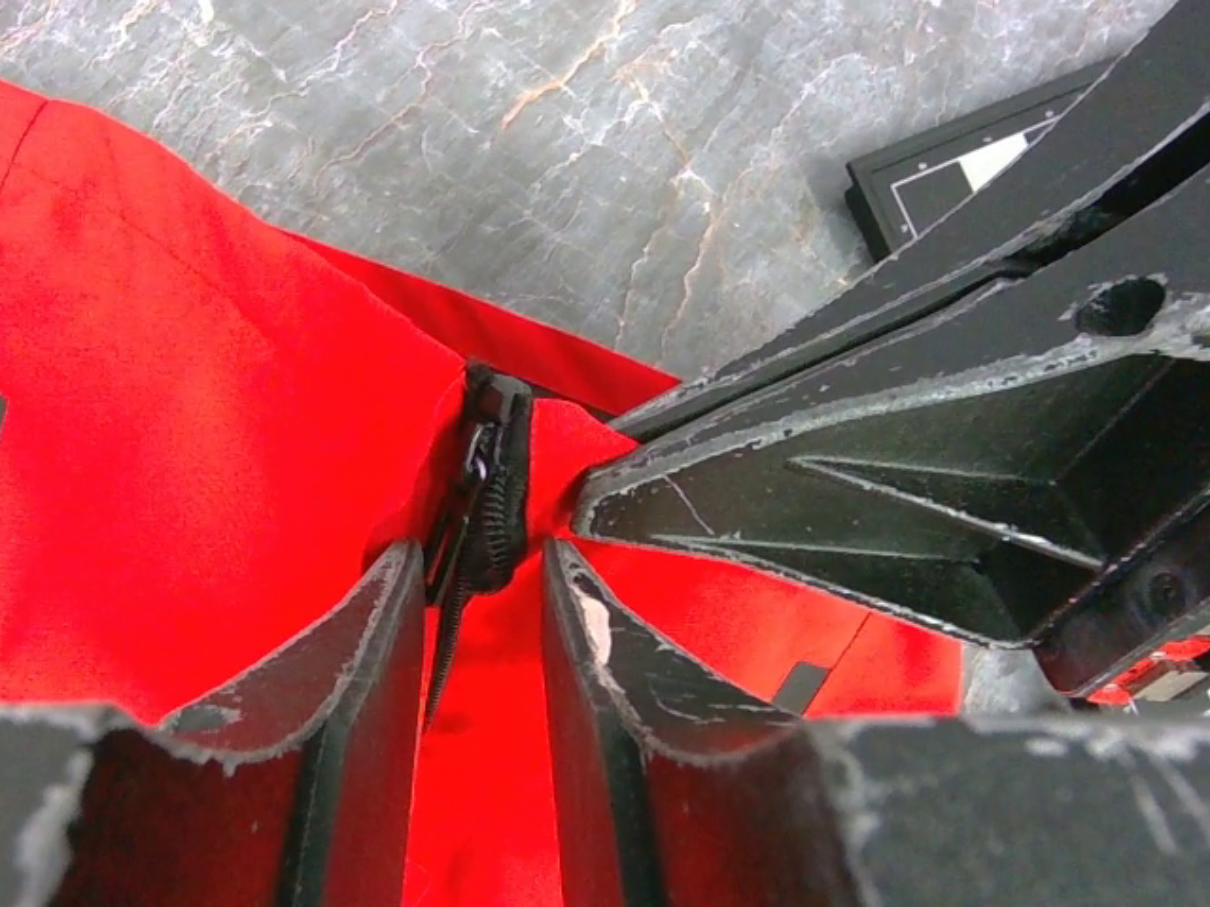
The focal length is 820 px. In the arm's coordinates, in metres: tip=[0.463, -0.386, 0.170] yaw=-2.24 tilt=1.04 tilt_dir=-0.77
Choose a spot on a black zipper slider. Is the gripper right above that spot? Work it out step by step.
Black zipper slider: pixel (481, 528)
Where the gripper would land: (480, 558)
Offset right in the image ≈ -0.001 m
Offset up in the image ≈ 0.004 m
Image right, in the arm's axes = (cos(yaw), sin(yaw)) = (cos(-2.24), sin(-2.24)) = (-0.620, -0.784)
Image up, in the arm's axes = (-sin(yaw), cos(yaw)) = (0.784, -0.620)
Move = offset right * image right + offset up * image up = -0.001 * (-0.620, -0.784) + 0.004 * (0.784, -0.620) = (0.004, -0.002) m
Target = tip + move = (0.463, -0.386) + (0.004, -0.002) = (0.467, -0.388) m
Distance to move = sqrt(0.004^2 + (-0.002)^2) = 0.004 m
Lined up (within 0.02 m)? 0.004 < 0.02, so yes
